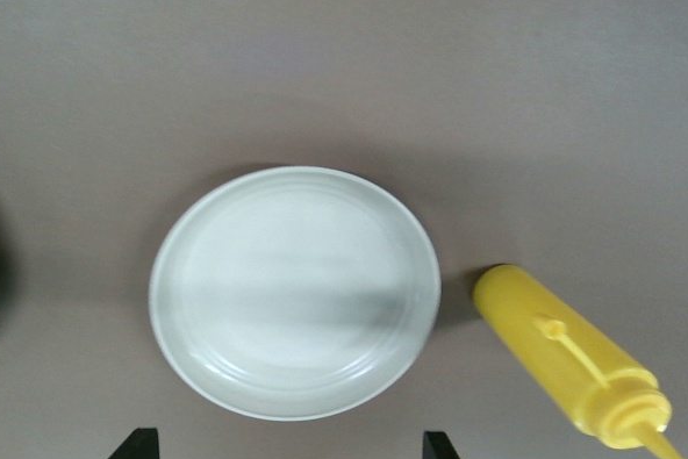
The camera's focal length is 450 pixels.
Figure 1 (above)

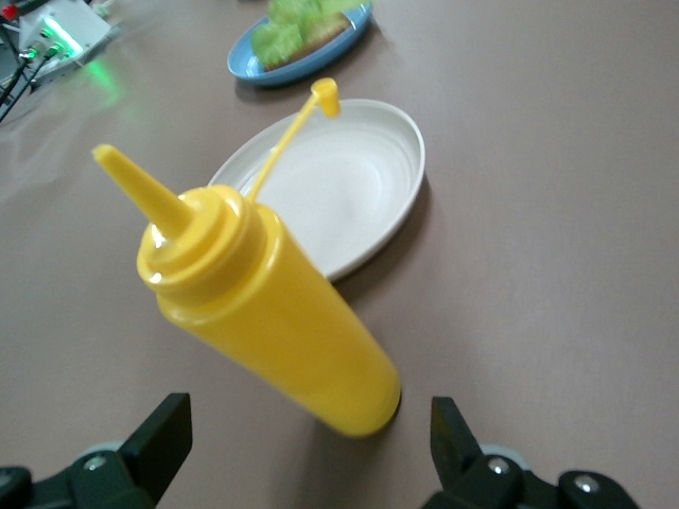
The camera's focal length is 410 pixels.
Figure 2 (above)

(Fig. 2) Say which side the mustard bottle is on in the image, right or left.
left
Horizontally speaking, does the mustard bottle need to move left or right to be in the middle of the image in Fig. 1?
left
